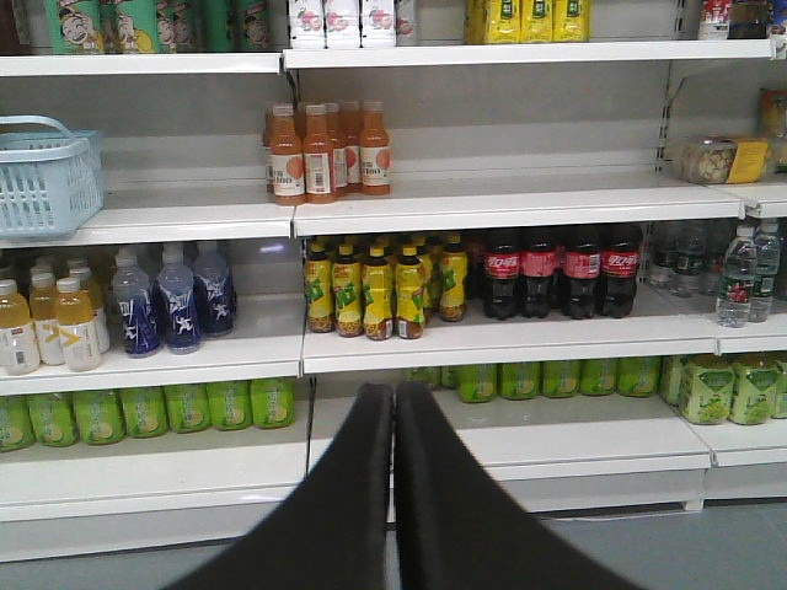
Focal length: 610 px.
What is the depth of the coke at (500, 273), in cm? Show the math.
True span ~ 7.4 cm
Edge pixels: (484, 273), (517, 274)
Span in the image = sqrt((517 - 484)**2 + (274 - 273)**2) = 33 px
Distance = focal length * true span / span in the image = 610 * 7.4 / 33 = 136.8 cm
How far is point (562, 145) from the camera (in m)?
1.490
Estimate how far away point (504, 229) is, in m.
1.357
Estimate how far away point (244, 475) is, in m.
1.309
